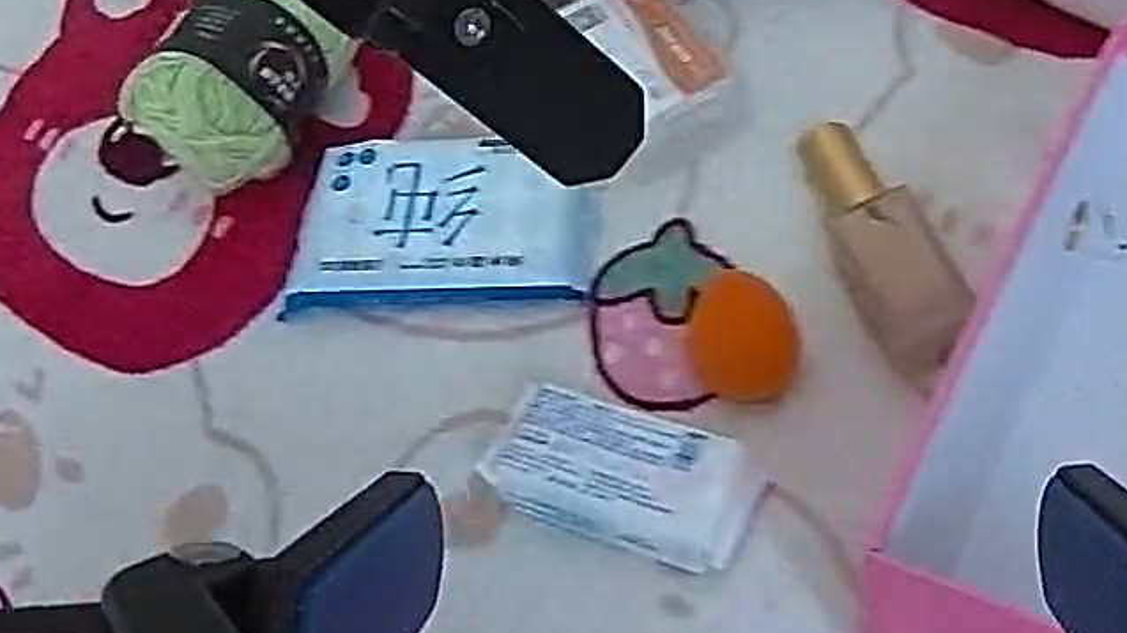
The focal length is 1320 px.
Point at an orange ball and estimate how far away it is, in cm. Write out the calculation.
Position in the image: (745, 333)
Edge pixels: (743, 271), (743, 402)
Size in the image = 402 - 271 = 131 px
Real size ≈ 4.6 cm
Distance from the camera = focal length · real size / size in the image = 1320 · 4.6 / 131 = 46.4 cm
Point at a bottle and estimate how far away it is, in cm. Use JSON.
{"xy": [892, 260], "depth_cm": 47.5}
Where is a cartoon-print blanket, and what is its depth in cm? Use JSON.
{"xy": [46, 365], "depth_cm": 50.1}
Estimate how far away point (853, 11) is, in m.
0.582
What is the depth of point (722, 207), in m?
0.529
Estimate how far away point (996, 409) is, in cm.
40.4
